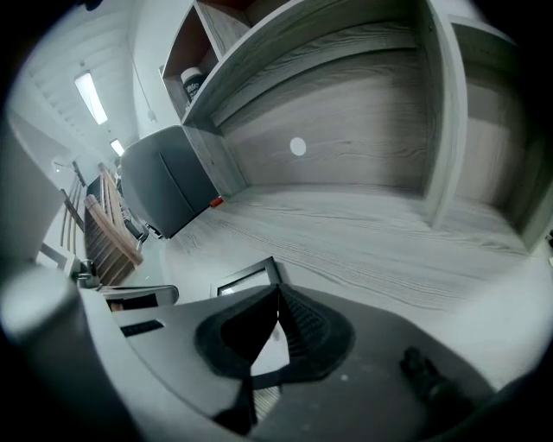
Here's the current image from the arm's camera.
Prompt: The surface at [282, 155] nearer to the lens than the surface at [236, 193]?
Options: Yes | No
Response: Yes

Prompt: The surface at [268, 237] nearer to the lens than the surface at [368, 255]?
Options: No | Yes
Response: No

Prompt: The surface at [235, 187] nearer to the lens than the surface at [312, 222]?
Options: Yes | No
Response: No

